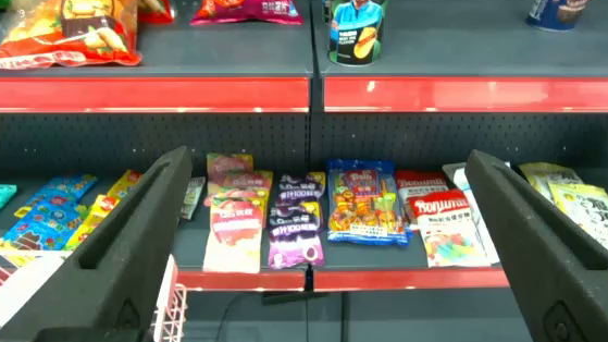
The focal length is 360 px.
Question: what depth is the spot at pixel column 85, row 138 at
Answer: 812 mm

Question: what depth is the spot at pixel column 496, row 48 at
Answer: 446 mm

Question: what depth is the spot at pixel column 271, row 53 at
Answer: 433 mm

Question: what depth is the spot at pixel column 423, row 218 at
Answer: 726 mm

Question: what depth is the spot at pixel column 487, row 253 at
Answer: 698 mm

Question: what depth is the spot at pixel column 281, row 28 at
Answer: 508 mm

